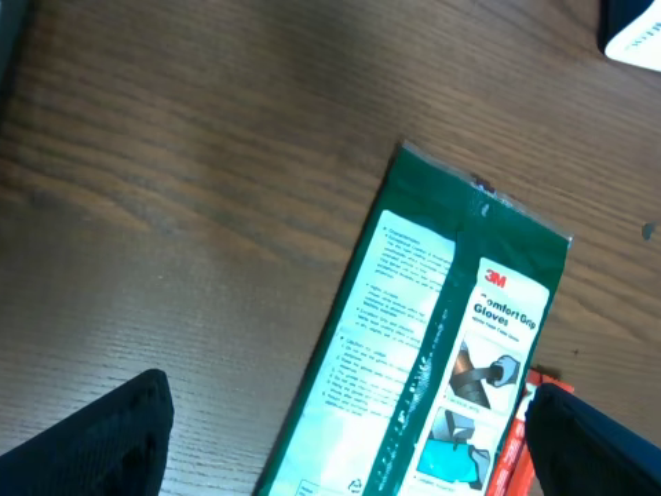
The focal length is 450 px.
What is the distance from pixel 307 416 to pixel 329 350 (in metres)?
0.038

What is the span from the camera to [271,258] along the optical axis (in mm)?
259

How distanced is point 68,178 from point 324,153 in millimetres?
138

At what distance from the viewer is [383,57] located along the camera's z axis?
28.3 cm

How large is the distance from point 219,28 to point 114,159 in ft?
0.314

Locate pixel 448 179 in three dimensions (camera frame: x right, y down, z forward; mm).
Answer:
(75, -43, 281)

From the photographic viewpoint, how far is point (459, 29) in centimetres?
29.7

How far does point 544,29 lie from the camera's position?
0.315 meters

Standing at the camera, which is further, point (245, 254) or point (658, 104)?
point (658, 104)

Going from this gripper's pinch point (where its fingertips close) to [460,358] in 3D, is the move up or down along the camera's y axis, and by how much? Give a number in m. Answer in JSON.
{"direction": "down", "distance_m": 0.033}

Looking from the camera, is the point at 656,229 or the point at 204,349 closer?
the point at 204,349

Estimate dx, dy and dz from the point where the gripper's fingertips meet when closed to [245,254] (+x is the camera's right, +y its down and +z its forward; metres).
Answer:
(-0.050, -0.030, 0.160)

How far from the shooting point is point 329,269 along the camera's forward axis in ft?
0.875

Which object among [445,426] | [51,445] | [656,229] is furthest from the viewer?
[656,229]

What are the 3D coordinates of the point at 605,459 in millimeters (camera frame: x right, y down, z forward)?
(43, 33, 67)

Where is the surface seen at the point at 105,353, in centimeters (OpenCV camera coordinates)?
(-11.7, 5.5, 23.6)

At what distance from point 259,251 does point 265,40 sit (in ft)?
0.409

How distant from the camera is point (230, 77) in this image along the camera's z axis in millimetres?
259

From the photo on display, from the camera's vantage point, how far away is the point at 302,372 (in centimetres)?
26.0

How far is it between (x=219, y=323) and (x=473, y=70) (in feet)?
0.757

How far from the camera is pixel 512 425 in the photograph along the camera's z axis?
0.918 feet

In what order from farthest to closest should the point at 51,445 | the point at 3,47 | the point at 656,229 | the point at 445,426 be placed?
the point at 656,229 → the point at 445,426 → the point at 3,47 → the point at 51,445

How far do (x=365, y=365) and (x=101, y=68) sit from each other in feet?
0.713

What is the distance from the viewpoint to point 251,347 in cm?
25.4

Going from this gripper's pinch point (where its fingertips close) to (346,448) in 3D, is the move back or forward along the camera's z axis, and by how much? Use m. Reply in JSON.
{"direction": "forward", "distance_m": 0.153}

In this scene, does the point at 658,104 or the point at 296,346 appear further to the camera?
the point at 658,104

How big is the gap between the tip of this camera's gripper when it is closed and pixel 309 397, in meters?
0.162
